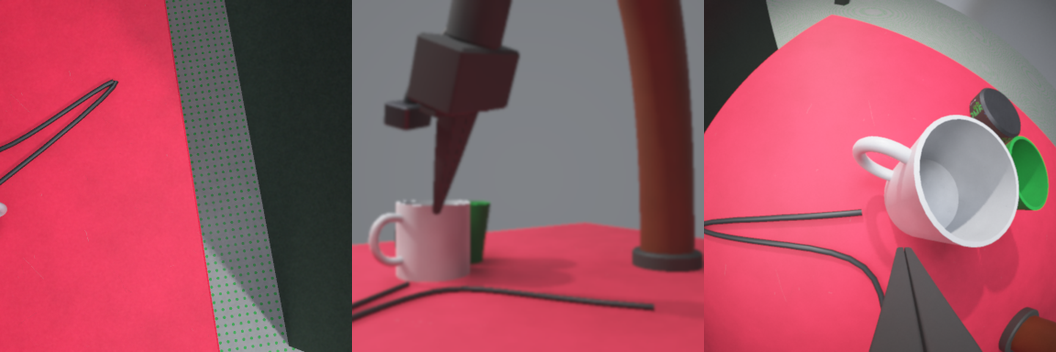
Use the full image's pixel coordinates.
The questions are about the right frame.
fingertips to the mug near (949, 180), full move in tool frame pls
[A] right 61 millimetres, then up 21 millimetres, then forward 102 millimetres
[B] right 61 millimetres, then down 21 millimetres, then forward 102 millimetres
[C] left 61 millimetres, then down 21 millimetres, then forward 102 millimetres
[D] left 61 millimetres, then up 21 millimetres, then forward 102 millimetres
A
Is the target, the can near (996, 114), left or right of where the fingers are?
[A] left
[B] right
B
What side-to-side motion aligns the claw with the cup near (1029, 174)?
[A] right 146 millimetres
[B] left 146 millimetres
A
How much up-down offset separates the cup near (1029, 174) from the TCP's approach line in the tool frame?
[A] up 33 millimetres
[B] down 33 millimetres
A
